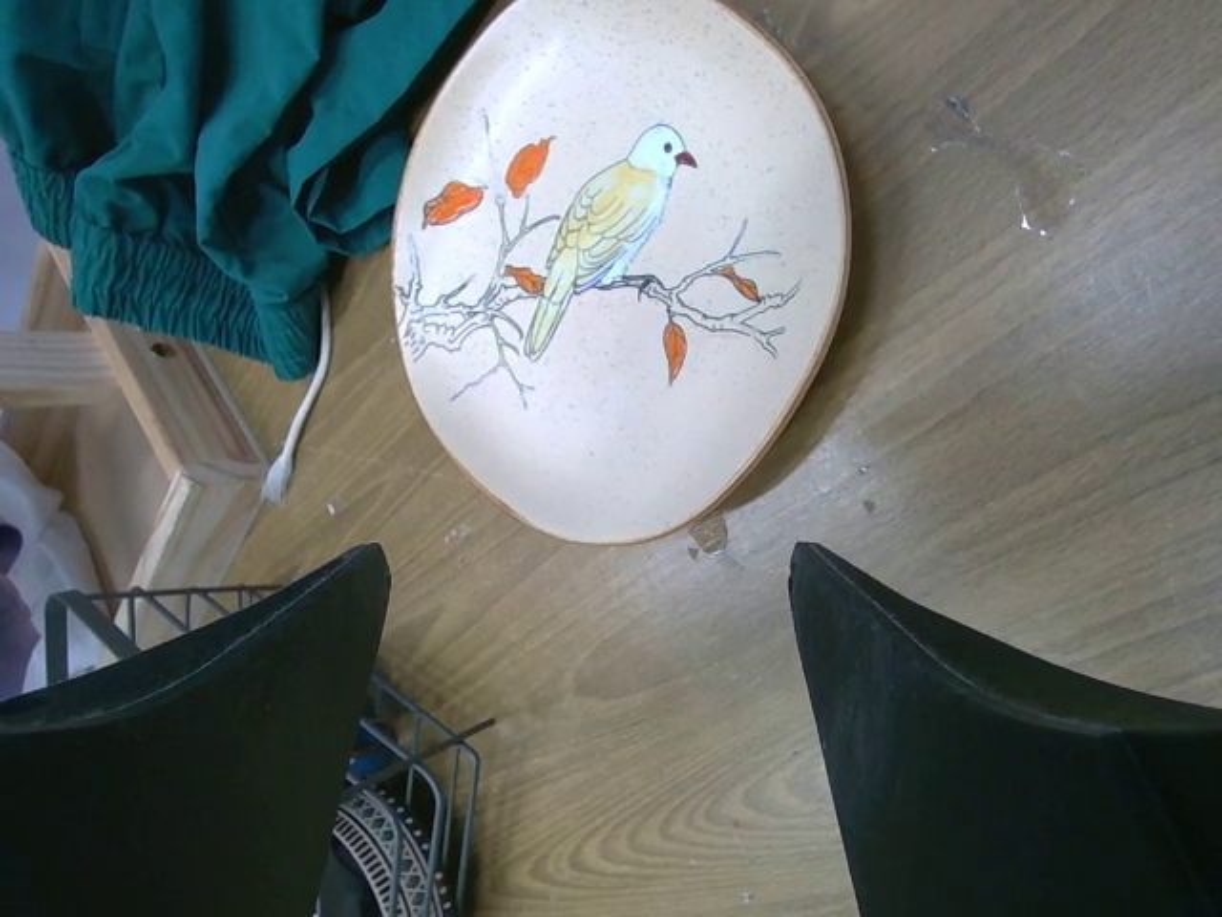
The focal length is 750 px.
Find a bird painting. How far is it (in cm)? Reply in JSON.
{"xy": [617, 209], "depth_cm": 27.9}
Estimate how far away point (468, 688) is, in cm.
37.5
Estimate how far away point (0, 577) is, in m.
0.48
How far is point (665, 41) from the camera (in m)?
0.25
